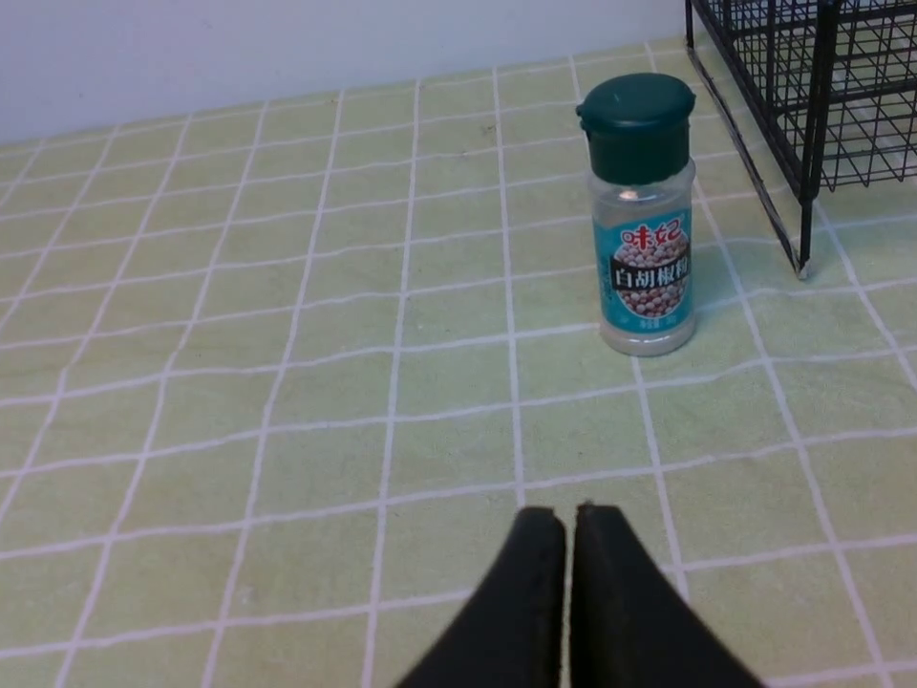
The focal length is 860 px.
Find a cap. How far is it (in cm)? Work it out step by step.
Pixel: (636, 108)
Edges: (627, 74), (656, 180)
Size in the image = √((656 − 627)² + (180 − 74)²) = 110 px
Actual size ≈ 3.8 cm
Distance = focal length × actual size / size in the image = 860 × 3.8 / 110 = 29.7 cm
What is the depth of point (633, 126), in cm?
27.3
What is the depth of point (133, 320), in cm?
39.6
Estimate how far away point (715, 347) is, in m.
0.337
